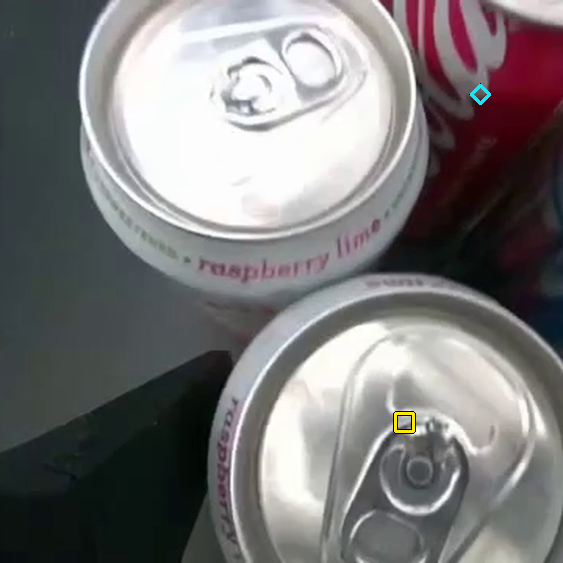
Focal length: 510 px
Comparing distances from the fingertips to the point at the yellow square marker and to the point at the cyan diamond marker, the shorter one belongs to the point at the yellow square marker.
